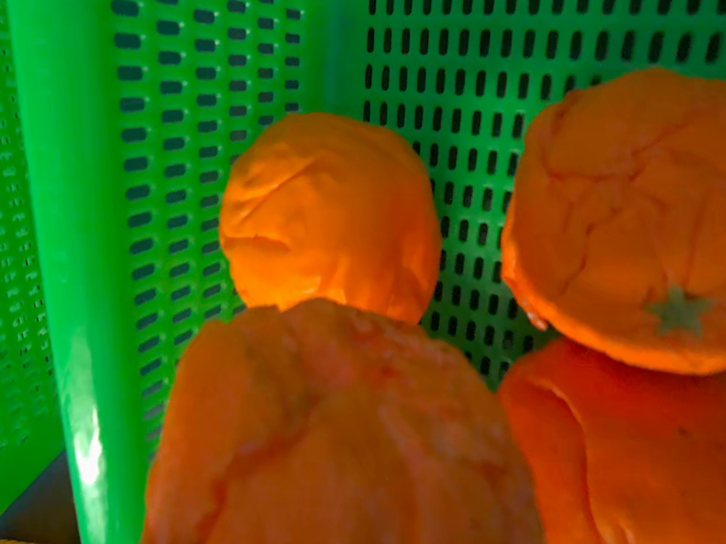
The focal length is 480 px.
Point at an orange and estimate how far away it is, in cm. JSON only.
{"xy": [329, 215], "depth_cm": 12.9}
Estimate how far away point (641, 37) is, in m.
0.137
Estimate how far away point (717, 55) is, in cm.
13.1
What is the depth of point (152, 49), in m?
0.129
